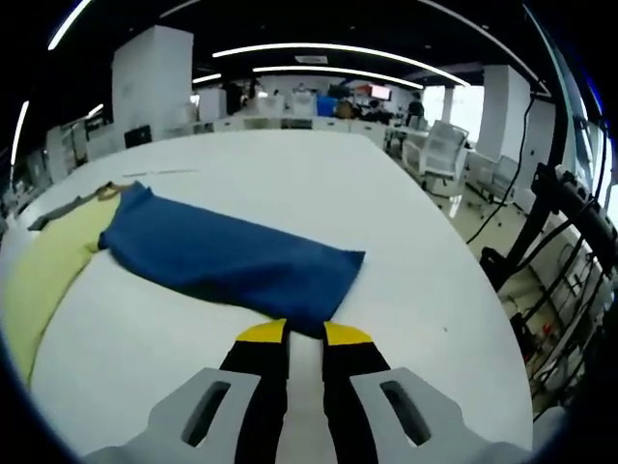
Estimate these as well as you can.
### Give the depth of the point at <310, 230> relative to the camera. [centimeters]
21.1 centimeters

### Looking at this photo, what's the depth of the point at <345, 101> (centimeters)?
189.6 centimeters

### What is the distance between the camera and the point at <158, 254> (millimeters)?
164 millimeters

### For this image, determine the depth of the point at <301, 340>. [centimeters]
11.3 centimeters

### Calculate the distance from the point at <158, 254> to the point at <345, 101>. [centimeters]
234.2 centimeters

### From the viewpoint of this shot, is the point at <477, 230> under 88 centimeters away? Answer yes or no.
No

